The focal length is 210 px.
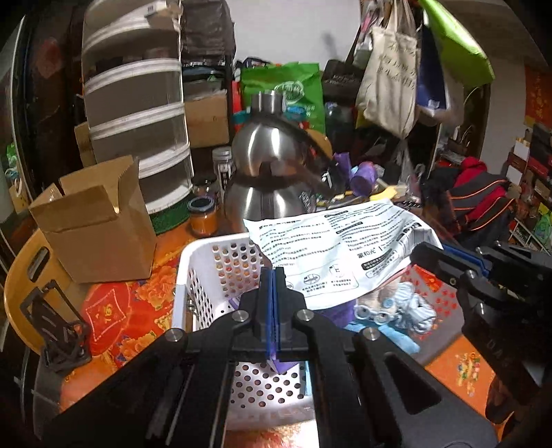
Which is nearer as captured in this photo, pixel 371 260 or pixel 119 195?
pixel 371 260

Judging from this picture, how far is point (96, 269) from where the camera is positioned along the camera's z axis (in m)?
0.288

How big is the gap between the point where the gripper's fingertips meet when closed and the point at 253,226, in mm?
52

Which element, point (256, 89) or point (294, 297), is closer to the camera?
point (294, 297)

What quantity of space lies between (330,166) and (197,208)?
0.258 meters

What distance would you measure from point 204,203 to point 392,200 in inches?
20.34

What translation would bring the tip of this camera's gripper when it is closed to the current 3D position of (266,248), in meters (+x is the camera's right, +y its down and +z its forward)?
(-0.002, -0.013, 0.017)

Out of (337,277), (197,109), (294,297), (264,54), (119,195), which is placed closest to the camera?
(294,297)

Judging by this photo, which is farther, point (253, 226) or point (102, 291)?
point (102, 291)

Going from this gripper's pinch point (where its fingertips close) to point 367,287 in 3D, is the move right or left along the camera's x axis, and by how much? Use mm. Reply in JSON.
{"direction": "right", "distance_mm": 56}

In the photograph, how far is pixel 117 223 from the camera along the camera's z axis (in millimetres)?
256

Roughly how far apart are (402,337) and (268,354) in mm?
232

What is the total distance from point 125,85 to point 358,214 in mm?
421

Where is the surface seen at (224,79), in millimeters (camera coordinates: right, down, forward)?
(-183, -545, 699)

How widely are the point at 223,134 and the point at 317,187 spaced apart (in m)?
0.639

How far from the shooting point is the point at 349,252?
0.430 feet

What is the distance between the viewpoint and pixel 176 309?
0.165m

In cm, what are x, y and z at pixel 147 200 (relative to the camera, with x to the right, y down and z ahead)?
(-26.3, -3.5, 39.7)

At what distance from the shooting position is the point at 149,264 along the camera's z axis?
34.6cm

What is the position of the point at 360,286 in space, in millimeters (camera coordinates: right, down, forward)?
(52, 40, 110)

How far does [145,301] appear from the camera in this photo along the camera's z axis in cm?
29.6

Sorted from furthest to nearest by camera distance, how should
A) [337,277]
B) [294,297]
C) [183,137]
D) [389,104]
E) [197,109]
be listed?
[197,109] → [389,104] → [183,137] → [337,277] → [294,297]

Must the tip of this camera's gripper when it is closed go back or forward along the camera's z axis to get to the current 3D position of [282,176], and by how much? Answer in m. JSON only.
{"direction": "forward", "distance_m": 0.173}

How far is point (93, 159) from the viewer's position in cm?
33.3

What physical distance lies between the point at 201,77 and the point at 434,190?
100.2cm

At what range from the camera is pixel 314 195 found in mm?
346

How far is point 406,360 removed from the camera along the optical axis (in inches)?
1.78
